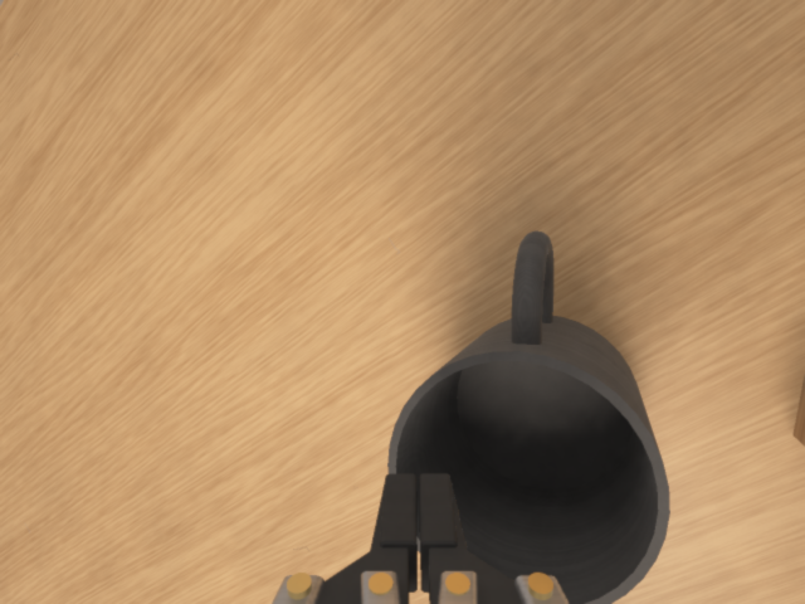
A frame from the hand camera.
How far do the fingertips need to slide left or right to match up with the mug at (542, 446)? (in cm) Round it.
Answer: 6 centimeters to the right
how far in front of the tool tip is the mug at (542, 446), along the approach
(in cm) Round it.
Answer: 10 centimeters
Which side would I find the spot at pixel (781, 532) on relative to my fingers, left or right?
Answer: Right
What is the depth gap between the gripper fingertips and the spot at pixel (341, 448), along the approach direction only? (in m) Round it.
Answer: 0.13 meters
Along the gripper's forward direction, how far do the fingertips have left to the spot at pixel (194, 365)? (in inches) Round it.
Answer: 7 inches
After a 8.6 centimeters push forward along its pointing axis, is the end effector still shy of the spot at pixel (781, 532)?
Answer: No
